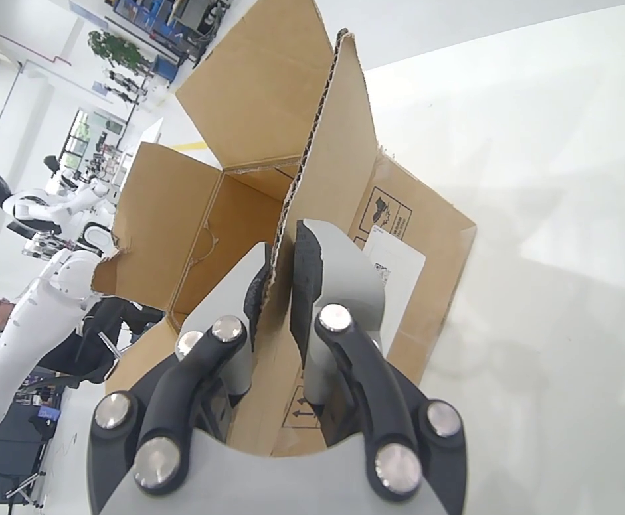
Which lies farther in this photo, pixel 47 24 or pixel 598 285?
pixel 47 24

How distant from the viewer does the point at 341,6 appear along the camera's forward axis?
192.6 cm

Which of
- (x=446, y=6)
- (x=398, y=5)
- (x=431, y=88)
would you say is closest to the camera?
(x=431, y=88)

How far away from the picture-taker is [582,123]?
10.99 inches

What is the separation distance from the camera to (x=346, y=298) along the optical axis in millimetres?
92

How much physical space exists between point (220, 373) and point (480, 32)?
58.73 inches

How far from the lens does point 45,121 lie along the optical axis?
5.32 metres

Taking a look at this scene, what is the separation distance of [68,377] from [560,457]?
96.88 inches

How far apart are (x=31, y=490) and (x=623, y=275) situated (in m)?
7.13

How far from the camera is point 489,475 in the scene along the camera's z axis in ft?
0.82

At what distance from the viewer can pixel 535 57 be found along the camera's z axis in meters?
0.33

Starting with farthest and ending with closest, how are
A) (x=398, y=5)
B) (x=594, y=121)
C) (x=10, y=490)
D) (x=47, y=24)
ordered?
1. (x=47, y=24)
2. (x=10, y=490)
3. (x=398, y=5)
4. (x=594, y=121)

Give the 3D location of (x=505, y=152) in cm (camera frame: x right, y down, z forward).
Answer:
(19.2, -10.5, 32.2)

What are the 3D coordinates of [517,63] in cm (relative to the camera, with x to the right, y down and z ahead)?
(22.2, -21.0, 33.9)

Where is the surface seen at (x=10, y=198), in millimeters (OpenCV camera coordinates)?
(-1868, -360, 1750)

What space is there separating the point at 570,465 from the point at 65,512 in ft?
16.59

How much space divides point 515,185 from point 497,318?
128mm

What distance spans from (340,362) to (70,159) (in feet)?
23.34

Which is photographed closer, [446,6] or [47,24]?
[446,6]

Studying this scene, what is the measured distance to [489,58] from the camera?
36.5 cm

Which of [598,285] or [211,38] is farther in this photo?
[211,38]

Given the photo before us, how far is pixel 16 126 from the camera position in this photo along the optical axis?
5.07 m

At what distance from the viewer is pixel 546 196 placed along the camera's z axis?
0.934 ft
